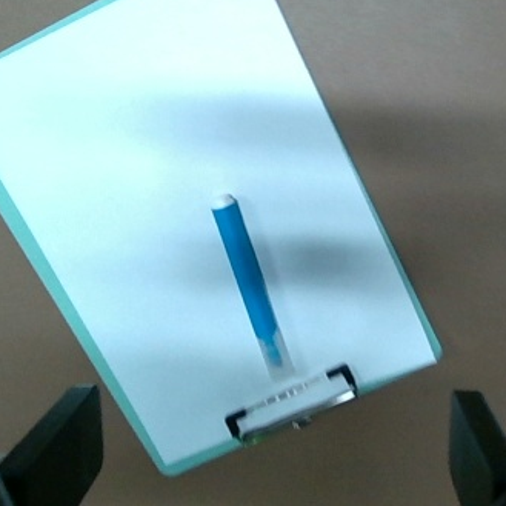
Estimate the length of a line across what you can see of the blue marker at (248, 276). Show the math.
True size ≈ 13.2 cm
Edges: (221, 196), (282, 374)
Size in the image = √((282 − 221)² + (374 − 196)²) = 188 px
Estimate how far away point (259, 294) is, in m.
0.390
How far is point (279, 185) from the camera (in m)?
0.386
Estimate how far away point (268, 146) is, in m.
0.381
